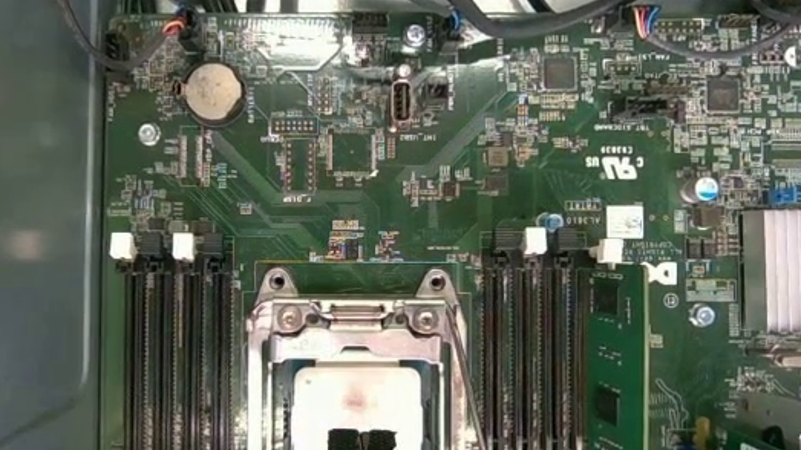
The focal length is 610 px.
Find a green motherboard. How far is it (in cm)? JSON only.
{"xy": [572, 175], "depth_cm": 21.4}
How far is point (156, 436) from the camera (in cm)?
20.9
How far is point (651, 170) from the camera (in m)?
0.213
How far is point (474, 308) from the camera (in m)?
0.212
